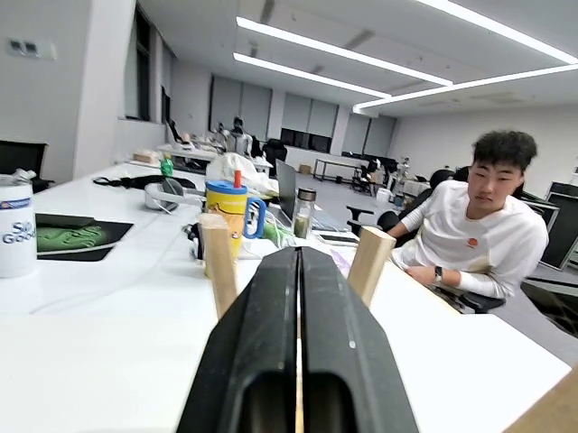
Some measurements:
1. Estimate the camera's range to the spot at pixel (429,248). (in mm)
1201
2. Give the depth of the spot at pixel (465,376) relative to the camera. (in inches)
16.6
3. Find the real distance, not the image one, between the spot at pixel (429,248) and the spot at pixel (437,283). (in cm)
18.1
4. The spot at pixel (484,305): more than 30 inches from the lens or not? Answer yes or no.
yes
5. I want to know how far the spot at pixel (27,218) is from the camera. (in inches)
18.7
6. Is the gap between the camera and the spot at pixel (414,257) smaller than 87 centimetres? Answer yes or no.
no
